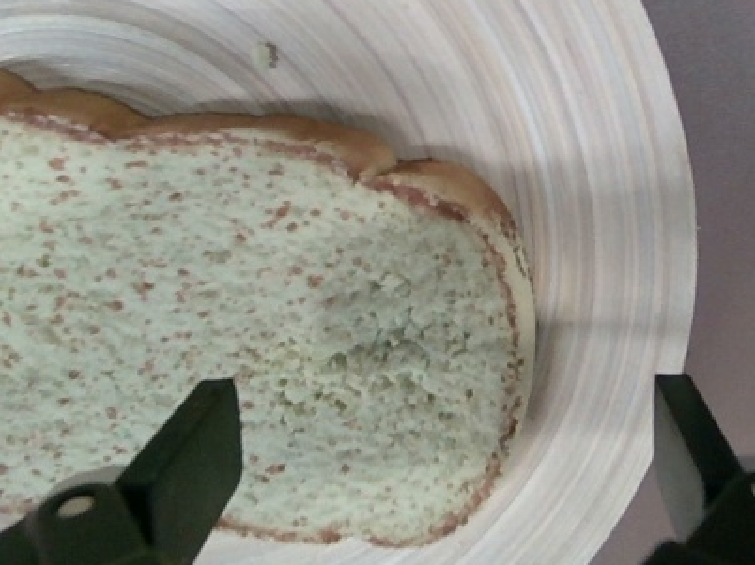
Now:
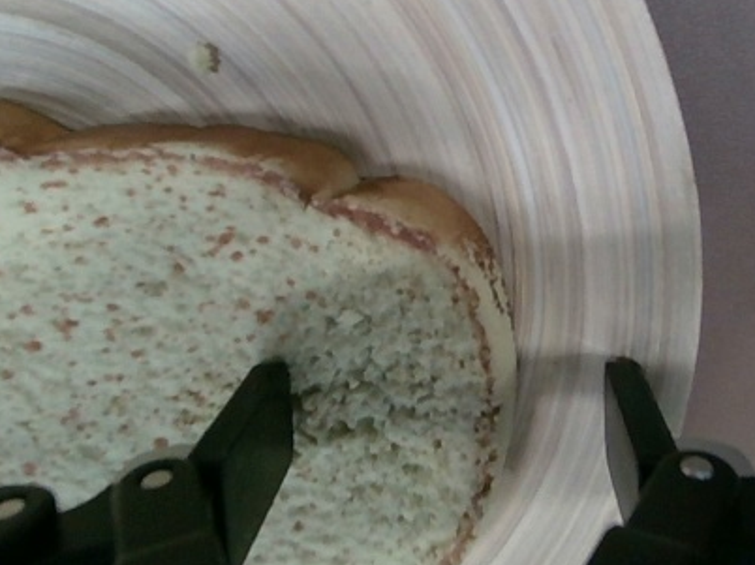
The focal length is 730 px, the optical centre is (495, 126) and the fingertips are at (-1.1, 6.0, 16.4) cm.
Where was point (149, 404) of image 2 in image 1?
[212, 359]
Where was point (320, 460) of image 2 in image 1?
[364, 411]
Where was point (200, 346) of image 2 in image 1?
[257, 308]
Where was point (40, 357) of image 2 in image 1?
[121, 315]
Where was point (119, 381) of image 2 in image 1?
[187, 338]
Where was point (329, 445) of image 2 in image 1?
[372, 398]
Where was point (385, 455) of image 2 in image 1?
[423, 405]
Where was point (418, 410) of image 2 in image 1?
[452, 363]
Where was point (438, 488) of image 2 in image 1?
[470, 432]
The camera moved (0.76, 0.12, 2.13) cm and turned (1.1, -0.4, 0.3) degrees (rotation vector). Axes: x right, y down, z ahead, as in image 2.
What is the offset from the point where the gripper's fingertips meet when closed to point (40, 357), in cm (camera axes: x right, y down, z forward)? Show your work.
In image 1: (121, 315)
Lens distortion: small
Without the rotation = (121, 315) rotated by (-1.1, 0.4, -0.3) degrees = (127, 331)
Parallax in x = 127 - 40 = 87 px
Pixels from centre = 127 - 495 = -368 px
Depth = (focal length · move right - pixels from centre · move ahead) / parallax = (730 · 0.76 - (-368) · 2.13) / 87 = (554.8 - (-783.84)) / 87 = 1338.64 / 87 = 15.4 cm
Right of the camera = (x - centre x) · depth / focal length = (40 - 495) · 15.4 / 730 = -9.6 cm
Down from the camera = (y - centre y) · depth / focal length = (357 - 126) · 15.4 / 730 = 4.9 cm
From the fingertips = (right, down, depth) - fingertips = (-9.6, 4.9, 15.4) - (-1.1, 6.0, 16.4) = (-8.5, -1.1, -1.0) cm
Would closing now pinch that exact spot? no
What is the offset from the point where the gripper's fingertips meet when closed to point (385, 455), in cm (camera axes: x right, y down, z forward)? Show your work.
In image 1: (423, 405)
Lens distortion: small
Without the rotation = (423, 405) rotated by (-1.1, 0.4, -0.3) degrees = (429, 421)
Parallax in x = 429 - 385 = 44 px
Pixels from centre = 429 - 495 = -66 px
Depth = (focal length · move right - pixels from centre · move ahead) / parallax = (730 · 0.76 - (-66) · 2.13) / 44 = (554.8 - (-140.58)) / 44 = 695.38 / 44 = 15.8 cm
Right of the camera = (x - centre x) · depth / focal length = (385 - 495) · 15.8 / 730 = -2.4 cm
Down from the camera = (y - centre y) · depth / focal length = (455 - 126) · 15.8 / 730 = 7.1 cm
From the fingertips = (right, down, depth) - fingertips = (-2.4, 7.1, 15.8) - (-1.1, 6.0, 16.4) = (-1.3, 1.1, -0.6) cm
Would closing now pinch that exact spot? maybe
